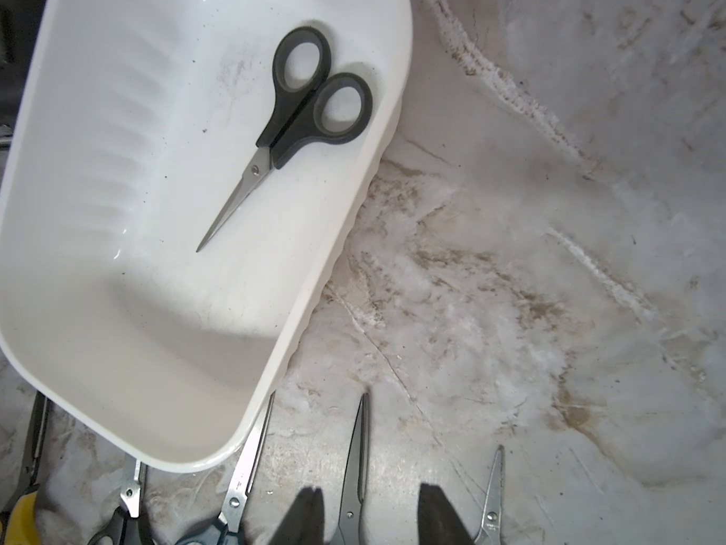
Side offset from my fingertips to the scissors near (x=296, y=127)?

Left 1.8in

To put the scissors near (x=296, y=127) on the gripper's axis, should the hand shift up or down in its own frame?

Up

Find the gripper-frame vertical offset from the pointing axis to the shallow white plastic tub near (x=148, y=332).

Down 1.6in

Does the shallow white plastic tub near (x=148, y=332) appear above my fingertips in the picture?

Yes

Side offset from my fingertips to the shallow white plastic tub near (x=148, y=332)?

Left 6.3in

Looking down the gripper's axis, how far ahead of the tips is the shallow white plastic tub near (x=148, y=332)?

6.0in

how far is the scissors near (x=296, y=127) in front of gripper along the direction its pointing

6.2in

